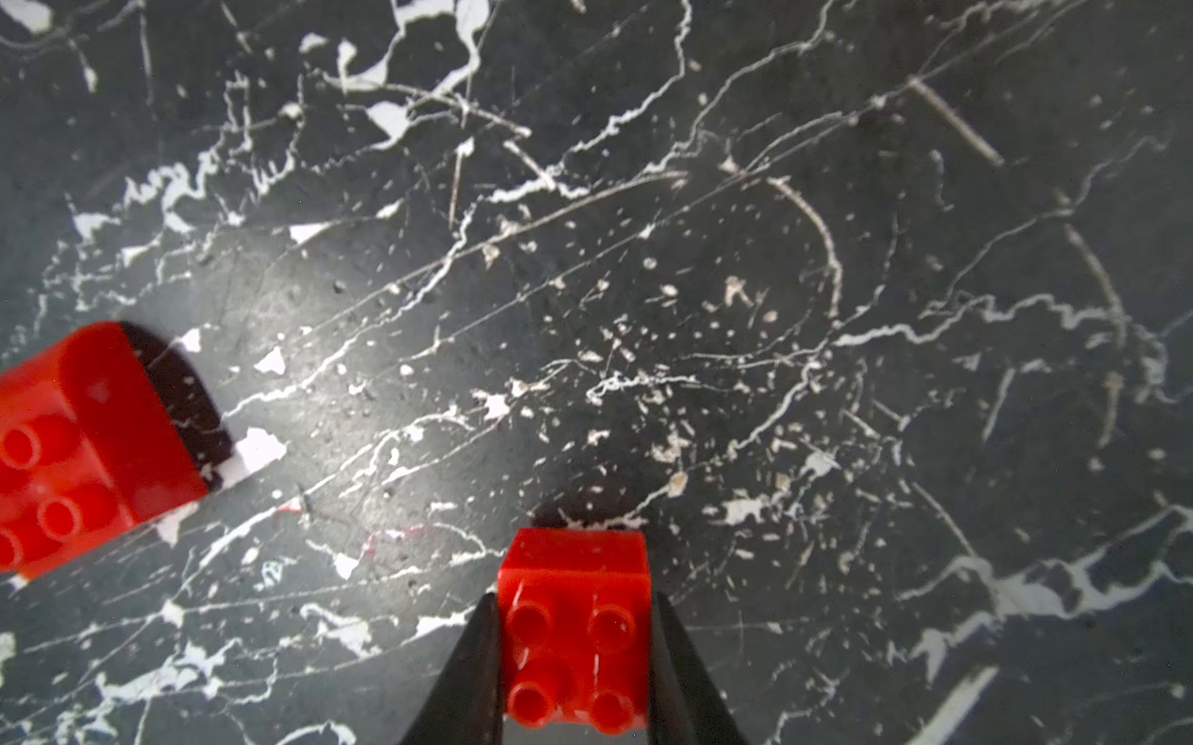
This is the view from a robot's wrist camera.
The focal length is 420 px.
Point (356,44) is 0.000 m above the tabletop.
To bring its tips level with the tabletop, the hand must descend 0.018 m.
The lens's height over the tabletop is 0.107 m.
